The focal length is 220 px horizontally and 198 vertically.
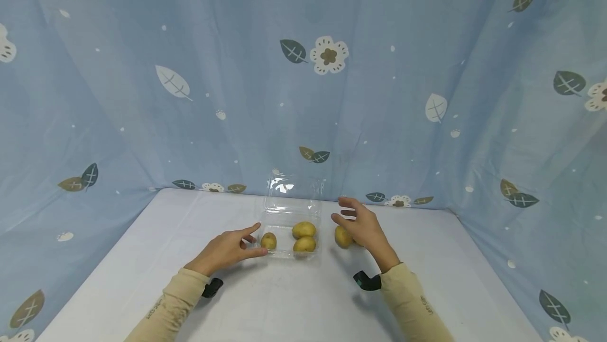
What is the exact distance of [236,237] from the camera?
496 millimetres

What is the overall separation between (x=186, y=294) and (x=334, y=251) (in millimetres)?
358

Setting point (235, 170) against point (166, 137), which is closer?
point (166, 137)

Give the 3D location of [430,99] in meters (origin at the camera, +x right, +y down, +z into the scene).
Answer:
(0.297, -0.188, 0.520)

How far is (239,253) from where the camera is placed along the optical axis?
466 millimetres

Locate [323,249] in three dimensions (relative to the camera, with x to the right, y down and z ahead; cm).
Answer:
(4.9, 23.4, 59.0)

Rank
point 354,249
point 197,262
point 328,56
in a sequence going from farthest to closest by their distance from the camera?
point 354,249 > point 328,56 > point 197,262

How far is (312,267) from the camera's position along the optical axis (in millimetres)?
554

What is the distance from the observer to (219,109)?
528mm

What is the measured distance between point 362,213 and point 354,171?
220mm

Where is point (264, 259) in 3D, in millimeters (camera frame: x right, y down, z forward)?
(-103, 247, 550)

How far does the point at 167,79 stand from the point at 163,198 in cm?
39.2

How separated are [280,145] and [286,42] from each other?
10.48 inches

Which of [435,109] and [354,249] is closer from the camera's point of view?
[435,109]

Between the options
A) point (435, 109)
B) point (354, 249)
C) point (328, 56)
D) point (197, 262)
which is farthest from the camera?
point (354, 249)

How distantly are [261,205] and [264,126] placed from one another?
0.280 meters

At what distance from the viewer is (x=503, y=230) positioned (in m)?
0.596

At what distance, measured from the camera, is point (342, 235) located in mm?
601

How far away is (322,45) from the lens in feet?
1.489

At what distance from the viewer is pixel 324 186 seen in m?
0.703

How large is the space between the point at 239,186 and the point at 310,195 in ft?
0.750

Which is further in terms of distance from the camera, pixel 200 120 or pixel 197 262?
pixel 200 120

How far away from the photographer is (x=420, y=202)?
0.759 metres
